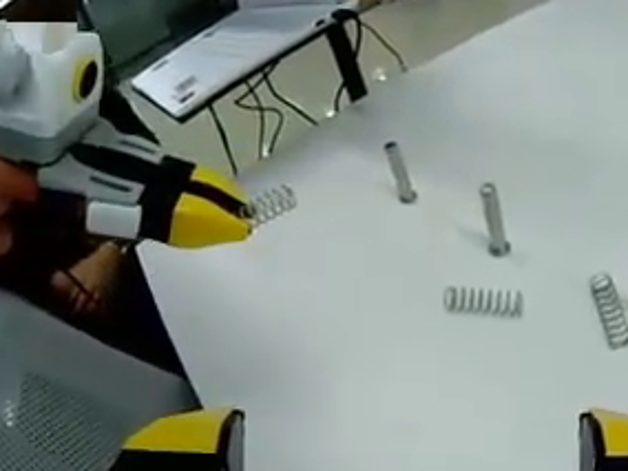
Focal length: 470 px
depth of the surface at (507, 432)
In cm, please. Tell me briefly.
Its depth is about 22.2 centimetres.

How far apart, point to point, are the surface at (507, 432) and the surface at (120, 60) in cm? Tell me briefly.
Estimated: 614.9 centimetres.

Which has the lower depth value, the surface at (69, 445) or the surface at (613, 118)? Tell me briefly.
Should be the surface at (69, 445).

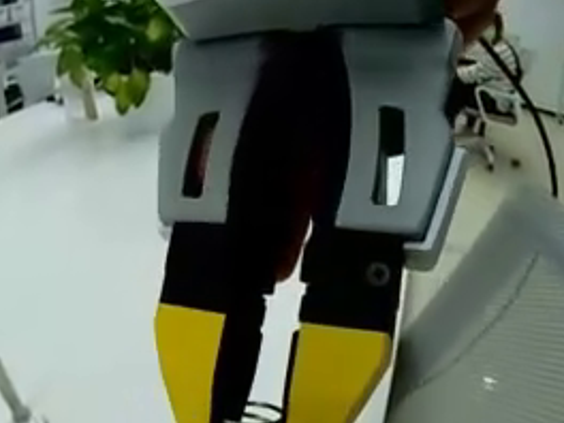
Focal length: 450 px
depth of the surface at (462, 3)
In cm, please. Tell me briefly.
Its depth is about 13.7 centimetres.

How far apart, point to point, are the surface at (462, 3) and the surface at (110, 244) in cm? Tell me briefly.
Estimated: 44.6 centimetres.

Which has the lower depth value, the surface at (150, 157) or the surface at (522, 359)? Tell me briefly.
Should be the surface at (522, 359).

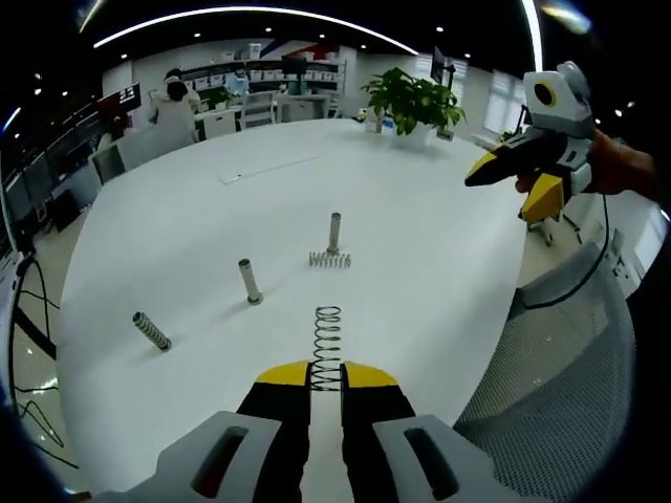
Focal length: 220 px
depth of the surface at (432, 188)
In cm, please. Tell me briefly.
Its depth is about 49.2 centimetres.

How far apart, point to point, are the surface at (197, 296) and the surface at (266, 99) in cm? Tell me briefly.
Estimated: 309.6 centimetres.

Which has the lower depth value, the surface at (513, 200) or the surface at (441, 334)? Tell me briefly.
Should be the surface at (441, 334).

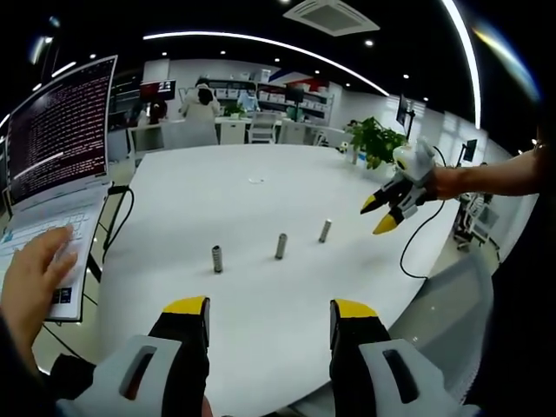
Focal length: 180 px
depth of the surface at (321, 99)
In cm, please. Tell me briefly.
Its depth is about 557.8 centimetres.

How far apart, point to point, are the surface at (350, 195) and the surface at (198, 282) in cm? Tell me briefly.
Estimated: 60.7 centimetres.

Which has the lower depth value, the surface at (305, 132) or the surface at (198, 282)? Tell me briefly.
Should be the surface at (198, 282).

